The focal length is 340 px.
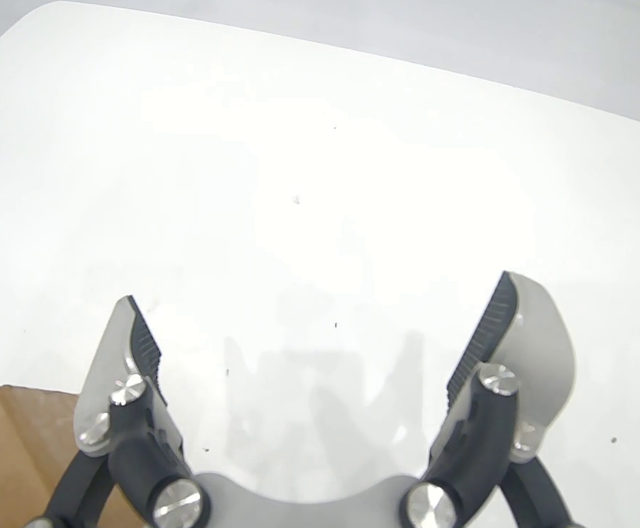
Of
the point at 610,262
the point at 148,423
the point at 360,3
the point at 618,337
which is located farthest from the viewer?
the point at 360,3

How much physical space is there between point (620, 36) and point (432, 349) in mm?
1795

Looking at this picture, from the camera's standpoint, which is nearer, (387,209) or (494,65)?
(387,209)

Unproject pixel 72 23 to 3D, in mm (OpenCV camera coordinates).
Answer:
(-321, -317, 421)

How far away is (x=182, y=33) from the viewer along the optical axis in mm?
385

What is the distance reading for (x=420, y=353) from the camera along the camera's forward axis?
0.714 ft

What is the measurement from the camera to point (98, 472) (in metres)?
0.07

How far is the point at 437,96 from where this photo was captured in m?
0.31

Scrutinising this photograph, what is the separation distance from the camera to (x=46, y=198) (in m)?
0.30

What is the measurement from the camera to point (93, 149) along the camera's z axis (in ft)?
1.04

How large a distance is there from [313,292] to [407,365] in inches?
3.03

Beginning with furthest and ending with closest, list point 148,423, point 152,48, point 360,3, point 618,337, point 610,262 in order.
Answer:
point 360,3 → point 152,48 → point 610,262 → point 618,337 → point 148,423

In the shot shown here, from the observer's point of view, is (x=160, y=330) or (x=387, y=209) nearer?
(x=160, y=330)

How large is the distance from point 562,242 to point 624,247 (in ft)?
0.13

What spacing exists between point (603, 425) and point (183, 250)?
29.3 cm

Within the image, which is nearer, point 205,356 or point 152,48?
point 205,356

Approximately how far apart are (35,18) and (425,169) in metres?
0.58

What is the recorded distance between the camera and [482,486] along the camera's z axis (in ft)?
0.21

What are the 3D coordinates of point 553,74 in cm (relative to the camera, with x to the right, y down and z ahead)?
(83.1, -67.2, 123.9)

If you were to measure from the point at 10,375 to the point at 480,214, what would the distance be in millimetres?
365

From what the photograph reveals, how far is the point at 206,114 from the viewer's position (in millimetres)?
325

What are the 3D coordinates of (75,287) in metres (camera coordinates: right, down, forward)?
(-0.189, 0.018, 0.254)

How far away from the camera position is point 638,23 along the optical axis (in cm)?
134.0
